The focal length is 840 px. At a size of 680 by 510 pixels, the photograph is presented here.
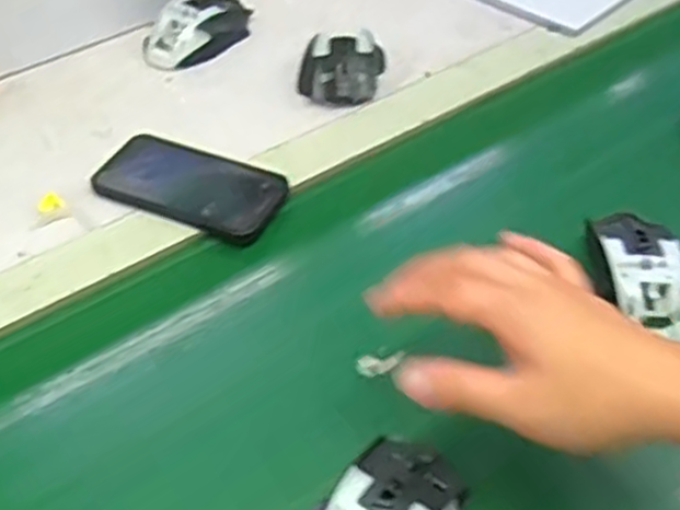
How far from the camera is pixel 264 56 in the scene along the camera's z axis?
0.775 metres

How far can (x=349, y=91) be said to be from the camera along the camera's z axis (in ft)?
2.358

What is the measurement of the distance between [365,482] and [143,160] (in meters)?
0.335

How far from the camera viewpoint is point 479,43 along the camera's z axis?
79.7 cm

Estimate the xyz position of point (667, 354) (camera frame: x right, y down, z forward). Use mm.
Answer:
(155, 47, 404)

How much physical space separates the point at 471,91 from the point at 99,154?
1.062 ft

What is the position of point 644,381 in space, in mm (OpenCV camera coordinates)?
(140, 58, 391)

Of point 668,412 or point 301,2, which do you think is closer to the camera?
point 668,412

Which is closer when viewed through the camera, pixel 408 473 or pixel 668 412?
pixel 668 412

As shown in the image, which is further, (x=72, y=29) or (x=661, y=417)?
(x=72, y=29)

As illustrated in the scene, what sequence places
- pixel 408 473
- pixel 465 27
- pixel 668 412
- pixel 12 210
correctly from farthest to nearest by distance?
pixel 465 27 → pixel 12 210 → pixel 408 473 → pixel 668 412

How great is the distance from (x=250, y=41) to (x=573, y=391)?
0.514 meters

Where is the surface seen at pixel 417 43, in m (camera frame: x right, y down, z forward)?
(0.073, -0.200, 0.798)

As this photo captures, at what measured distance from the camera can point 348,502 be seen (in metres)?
0.455

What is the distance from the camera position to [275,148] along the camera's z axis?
697 mm

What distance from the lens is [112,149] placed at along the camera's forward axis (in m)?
0.683

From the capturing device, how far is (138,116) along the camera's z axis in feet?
2.364

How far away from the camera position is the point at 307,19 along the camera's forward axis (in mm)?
819

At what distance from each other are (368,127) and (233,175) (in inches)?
5.28

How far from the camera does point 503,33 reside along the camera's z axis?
2.648 ft

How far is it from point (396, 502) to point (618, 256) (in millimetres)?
237

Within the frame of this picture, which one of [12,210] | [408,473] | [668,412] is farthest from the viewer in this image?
[12,210]

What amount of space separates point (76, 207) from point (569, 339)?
39.7cm
